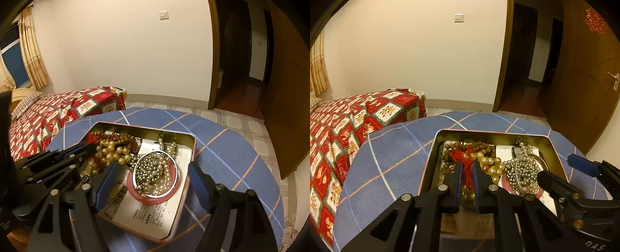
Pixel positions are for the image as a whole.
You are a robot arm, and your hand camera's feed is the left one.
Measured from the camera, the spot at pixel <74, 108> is 41 centimetres away.
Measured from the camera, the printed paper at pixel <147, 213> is 14 centimetres away.
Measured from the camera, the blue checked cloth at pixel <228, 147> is 18 centimetres away.
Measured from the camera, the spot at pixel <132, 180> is 17 centimetres away.
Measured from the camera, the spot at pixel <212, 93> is 111 centimetres away.
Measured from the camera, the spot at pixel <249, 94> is 147 centimetres away.
